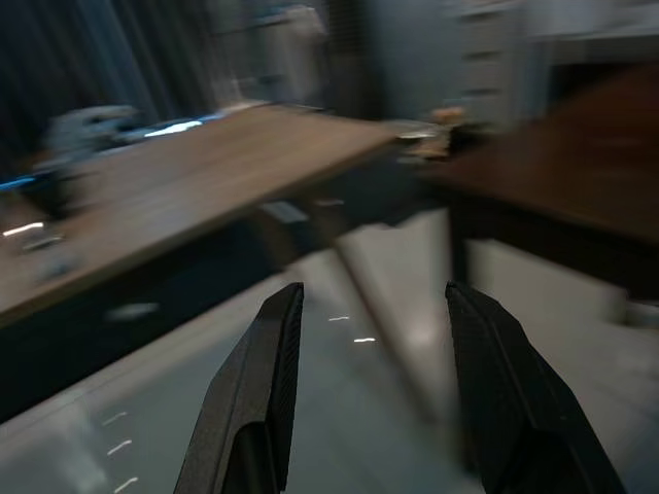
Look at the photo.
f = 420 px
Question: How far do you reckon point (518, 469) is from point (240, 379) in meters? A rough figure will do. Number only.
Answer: 0.05

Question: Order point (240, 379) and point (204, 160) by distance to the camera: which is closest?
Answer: point (240, 379)

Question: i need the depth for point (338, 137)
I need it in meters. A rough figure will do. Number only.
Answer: 0.86

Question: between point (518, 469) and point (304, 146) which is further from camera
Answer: point (304, 146)

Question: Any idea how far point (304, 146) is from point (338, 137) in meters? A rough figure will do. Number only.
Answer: 0.07

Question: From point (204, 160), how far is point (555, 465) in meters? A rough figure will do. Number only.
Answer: 0.94

